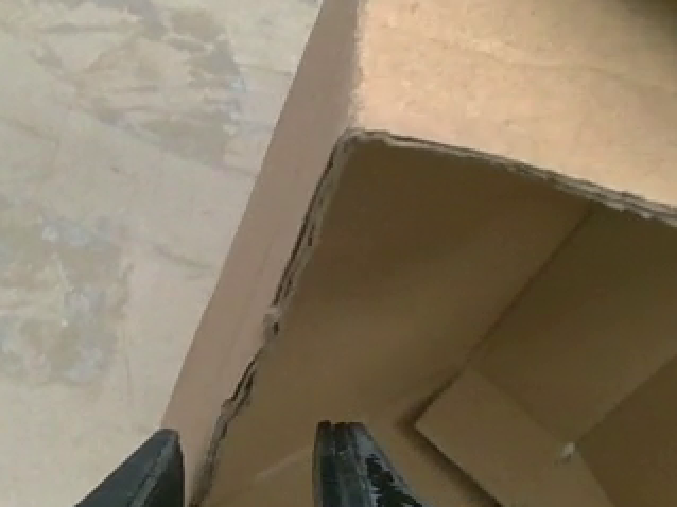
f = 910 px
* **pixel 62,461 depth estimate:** 317 millimetres
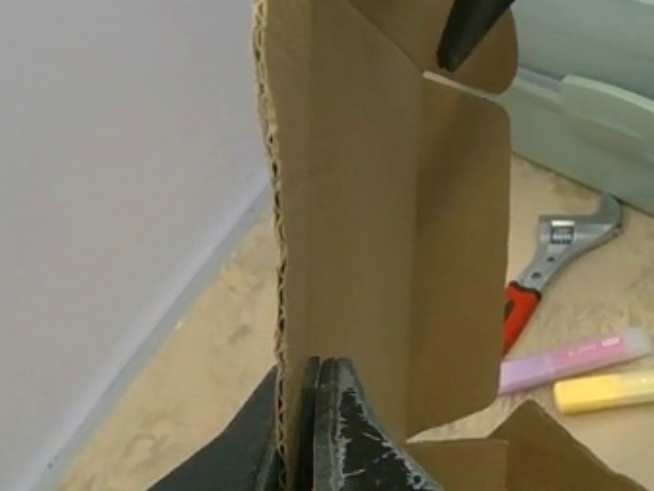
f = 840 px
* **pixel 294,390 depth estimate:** 129 millimetres
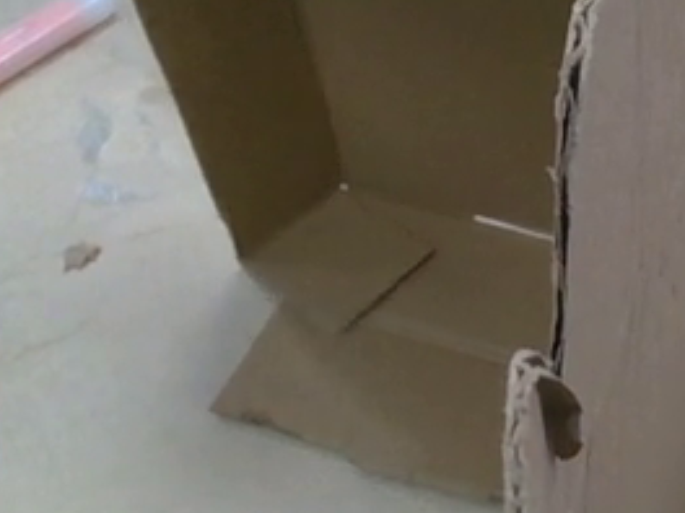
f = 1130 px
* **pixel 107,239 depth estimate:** 509 millimetres
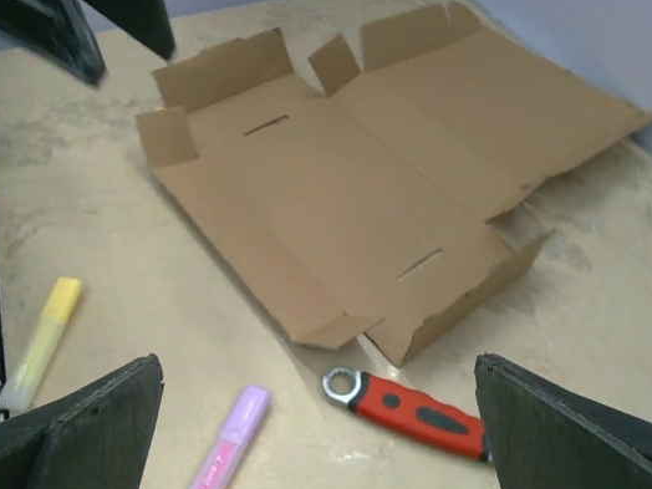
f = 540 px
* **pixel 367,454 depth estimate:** 402 millimetres
